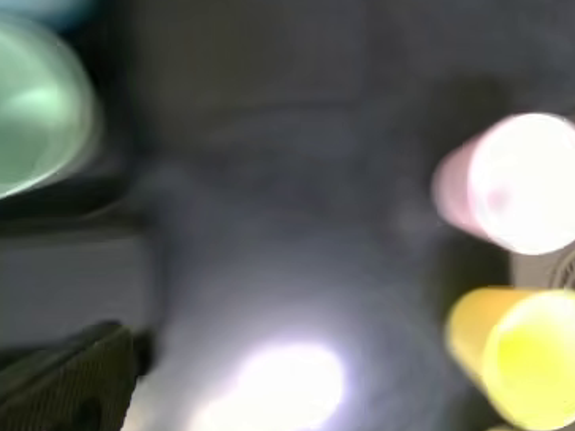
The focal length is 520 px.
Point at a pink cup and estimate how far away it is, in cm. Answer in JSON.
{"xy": [520, 184], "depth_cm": 30.5}
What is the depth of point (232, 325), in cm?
32.7
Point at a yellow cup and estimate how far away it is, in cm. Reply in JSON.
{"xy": [534, 355], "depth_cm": 32.1}
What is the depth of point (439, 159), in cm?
36.9
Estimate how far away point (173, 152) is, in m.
0.319
